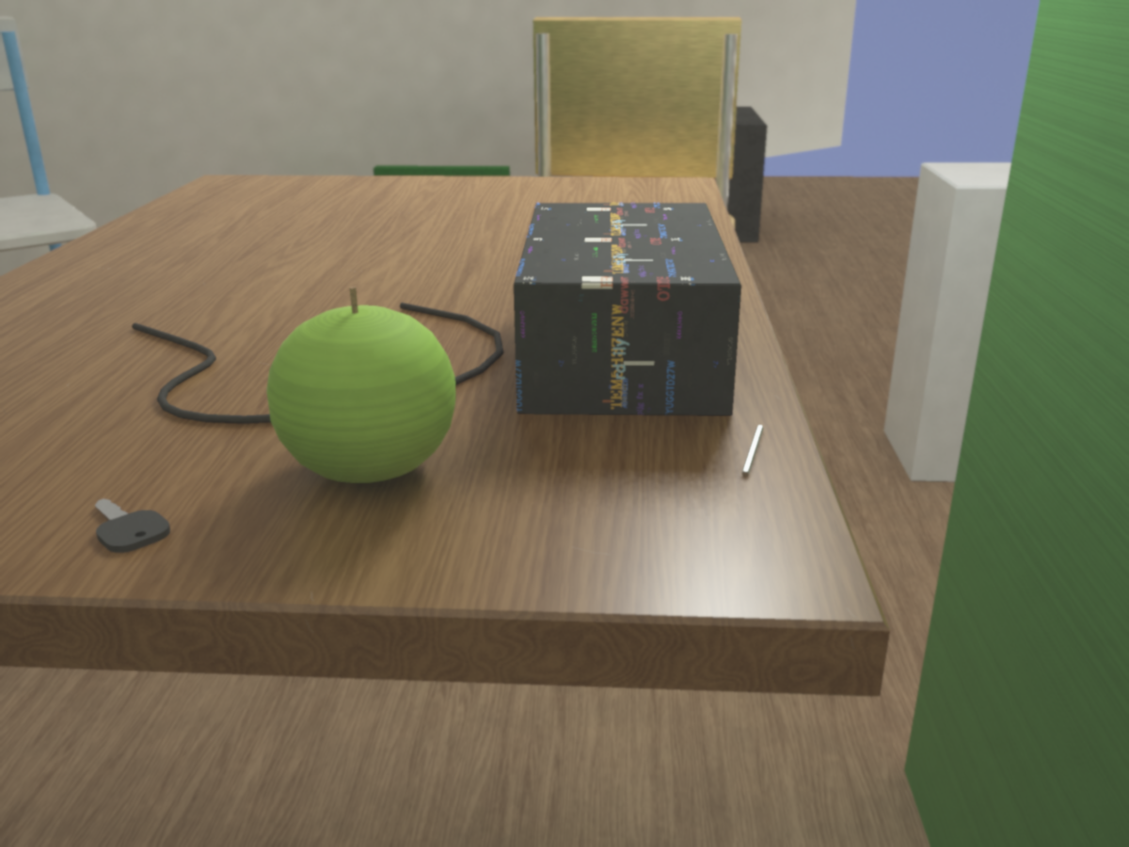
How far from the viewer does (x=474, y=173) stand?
356.1 centimetres

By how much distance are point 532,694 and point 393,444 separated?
3.675 ft

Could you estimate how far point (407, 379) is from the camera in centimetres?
37.5

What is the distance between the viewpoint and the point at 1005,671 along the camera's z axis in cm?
96.2

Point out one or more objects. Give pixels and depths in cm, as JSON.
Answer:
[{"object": "key", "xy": [129, 528], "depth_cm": 37.0}]

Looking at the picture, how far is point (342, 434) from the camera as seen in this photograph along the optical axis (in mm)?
370

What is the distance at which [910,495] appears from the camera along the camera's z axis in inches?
77.06

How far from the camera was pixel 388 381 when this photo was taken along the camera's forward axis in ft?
1.215

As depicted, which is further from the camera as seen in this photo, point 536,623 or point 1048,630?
point 1048,630

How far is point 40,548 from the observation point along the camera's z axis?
0.363 meters

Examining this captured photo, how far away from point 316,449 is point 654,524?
13.0 centimetres

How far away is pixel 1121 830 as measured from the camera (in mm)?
735

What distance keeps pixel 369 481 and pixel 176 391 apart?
0.161 meters

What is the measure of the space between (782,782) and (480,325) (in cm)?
92.7

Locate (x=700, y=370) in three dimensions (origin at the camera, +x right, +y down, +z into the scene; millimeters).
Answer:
(62, -24, 455)

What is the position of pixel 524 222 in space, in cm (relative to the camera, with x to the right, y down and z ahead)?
(-3.3, -16.4, 81.7)

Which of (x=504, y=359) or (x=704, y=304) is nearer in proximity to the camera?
(x=704, y=304)
